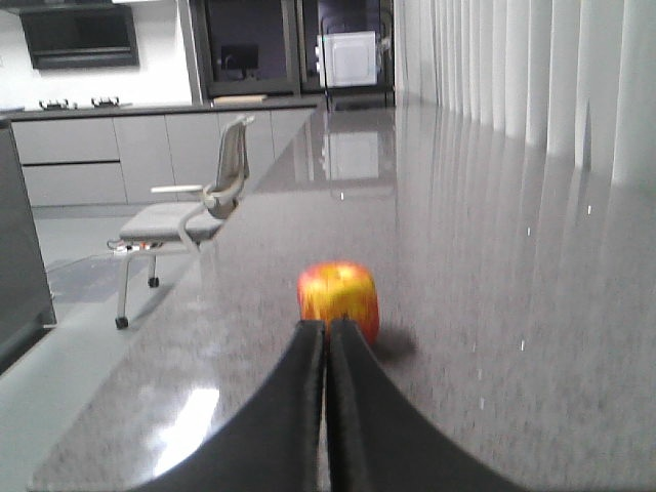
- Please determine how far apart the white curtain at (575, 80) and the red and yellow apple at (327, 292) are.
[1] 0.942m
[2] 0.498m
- 1
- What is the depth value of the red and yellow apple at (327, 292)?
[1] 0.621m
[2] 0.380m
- 2
